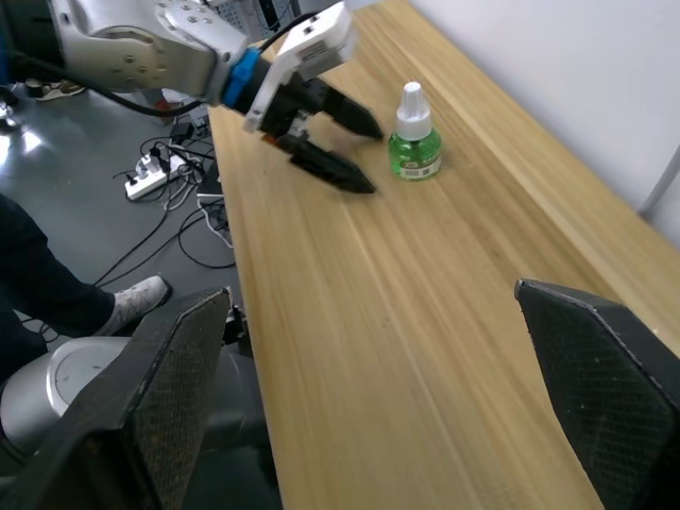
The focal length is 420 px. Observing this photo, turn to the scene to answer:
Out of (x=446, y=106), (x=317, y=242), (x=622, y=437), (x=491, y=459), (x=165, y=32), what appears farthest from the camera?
(x=446, y=106)

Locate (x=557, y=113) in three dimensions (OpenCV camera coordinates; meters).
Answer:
(0.187, -0.119, 0.351)

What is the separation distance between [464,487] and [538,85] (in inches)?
12.90

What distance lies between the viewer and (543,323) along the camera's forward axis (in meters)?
0.092

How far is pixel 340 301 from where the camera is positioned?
0.965 feet

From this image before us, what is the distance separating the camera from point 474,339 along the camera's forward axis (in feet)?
0.842

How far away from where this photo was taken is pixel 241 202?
1.249ft

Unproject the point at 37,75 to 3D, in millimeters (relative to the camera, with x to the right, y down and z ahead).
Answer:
(-185, -111, 258)

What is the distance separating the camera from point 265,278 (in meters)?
0.321

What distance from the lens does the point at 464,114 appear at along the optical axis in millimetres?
390

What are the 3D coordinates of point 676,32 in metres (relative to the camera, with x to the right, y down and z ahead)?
(0.195, -0.127, 0.237)

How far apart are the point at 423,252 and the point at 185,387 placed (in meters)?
0.247

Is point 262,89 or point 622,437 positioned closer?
point 622,437

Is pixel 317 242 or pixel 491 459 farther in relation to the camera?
pixel 317 242

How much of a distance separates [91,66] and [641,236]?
0.374m

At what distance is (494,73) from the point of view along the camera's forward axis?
0.421 meters

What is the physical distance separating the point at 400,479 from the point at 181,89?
29.2 cm

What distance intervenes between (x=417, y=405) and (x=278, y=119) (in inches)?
8.83

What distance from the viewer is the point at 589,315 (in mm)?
75

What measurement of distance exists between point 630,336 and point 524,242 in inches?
9.33

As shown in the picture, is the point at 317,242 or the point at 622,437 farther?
the point at 317,242

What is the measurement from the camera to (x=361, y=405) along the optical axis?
0.248 metres

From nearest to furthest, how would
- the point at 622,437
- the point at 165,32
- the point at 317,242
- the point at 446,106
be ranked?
the point at 622,437 < the point at 165,32 < the point at 317,242 < the point at 446,106
